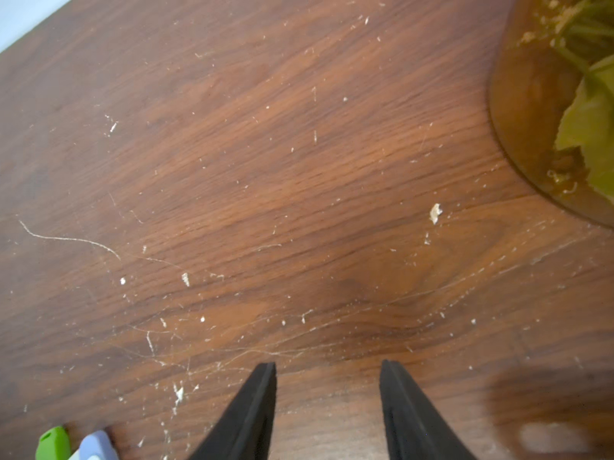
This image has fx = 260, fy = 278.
When the surface at (401,45) and the surface at (98,119) are compared by camera distance, the farther is the surface at (98,119).
The estimated distance from the surface at (187,276) to the surface at (9,51) is 425 millimetres.
Measured in 3D, the distance from the surface at (432,292) to the surface at (98,119) is 325 millimetres.
The distance between the lens and the surface at (432,292) is 133 millimetres.
